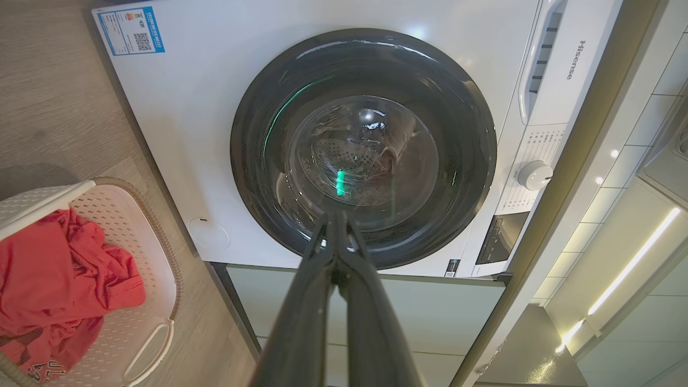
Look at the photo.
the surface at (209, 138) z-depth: 513mm
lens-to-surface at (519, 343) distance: 1231mm
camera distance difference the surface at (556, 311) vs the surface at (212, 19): 892mm
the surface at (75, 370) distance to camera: 361mm
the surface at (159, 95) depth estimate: 480mm
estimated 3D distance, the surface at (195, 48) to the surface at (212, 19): 58mm
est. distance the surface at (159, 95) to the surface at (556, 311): 1822mm
